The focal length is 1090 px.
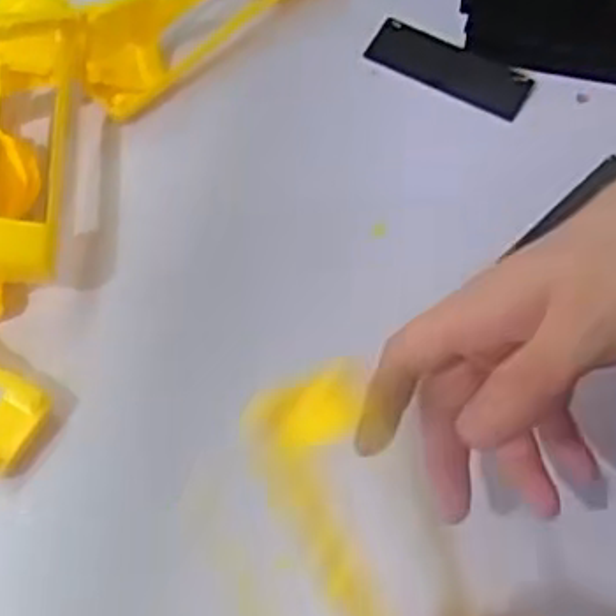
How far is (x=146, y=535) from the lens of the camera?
1.642 ft

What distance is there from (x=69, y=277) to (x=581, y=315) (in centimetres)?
27.3

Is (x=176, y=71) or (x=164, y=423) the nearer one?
(x=164, y=423)

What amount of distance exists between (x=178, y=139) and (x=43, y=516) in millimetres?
206

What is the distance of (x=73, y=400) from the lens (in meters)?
0.51

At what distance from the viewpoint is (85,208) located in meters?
0.55

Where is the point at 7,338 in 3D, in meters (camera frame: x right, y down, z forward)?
(-0.142, 0.014, 0.523)

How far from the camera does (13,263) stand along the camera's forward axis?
49.3 centimetres

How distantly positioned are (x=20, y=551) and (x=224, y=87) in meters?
0.27

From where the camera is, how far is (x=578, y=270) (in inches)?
14.85

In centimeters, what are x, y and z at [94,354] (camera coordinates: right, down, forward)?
(-10.1, 2.2, 52.2)

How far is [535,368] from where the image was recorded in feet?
1.20

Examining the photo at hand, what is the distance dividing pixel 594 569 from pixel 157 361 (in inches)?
8.59

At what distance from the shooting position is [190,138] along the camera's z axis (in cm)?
58.2

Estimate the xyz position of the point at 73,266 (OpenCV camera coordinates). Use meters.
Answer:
(-0.117, -0.021, 0.544)

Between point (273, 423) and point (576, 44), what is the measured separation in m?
0.32

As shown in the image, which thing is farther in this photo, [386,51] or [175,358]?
[386,51]

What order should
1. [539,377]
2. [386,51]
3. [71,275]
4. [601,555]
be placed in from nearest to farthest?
[539,377] → [601,555] → [71,275] → [386,51]

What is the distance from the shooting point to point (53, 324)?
1.736 ft

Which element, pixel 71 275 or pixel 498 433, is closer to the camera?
pixel 498 433

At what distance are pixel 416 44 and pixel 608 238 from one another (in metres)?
0.25

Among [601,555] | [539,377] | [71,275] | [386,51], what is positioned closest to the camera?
[539,377]

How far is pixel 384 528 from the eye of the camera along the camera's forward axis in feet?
1.26
